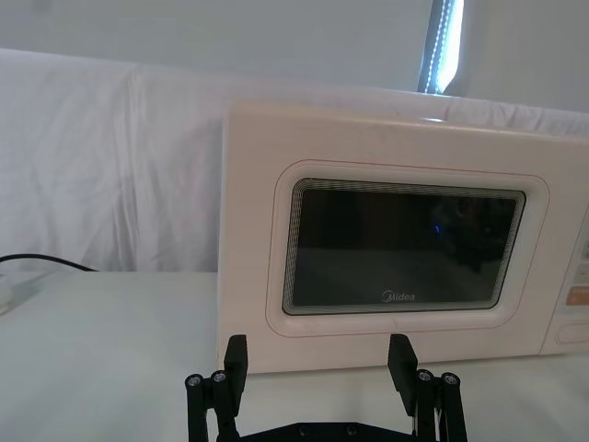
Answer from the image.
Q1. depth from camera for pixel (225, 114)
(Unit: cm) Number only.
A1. 25.9

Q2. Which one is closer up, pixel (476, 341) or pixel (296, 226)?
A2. pixel (296, 226)

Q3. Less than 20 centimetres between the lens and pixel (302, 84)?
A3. No

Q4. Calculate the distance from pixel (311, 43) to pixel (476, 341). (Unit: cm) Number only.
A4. 69.3

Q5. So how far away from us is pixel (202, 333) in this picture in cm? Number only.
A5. 40.9

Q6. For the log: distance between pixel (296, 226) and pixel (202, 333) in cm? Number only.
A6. 19.7

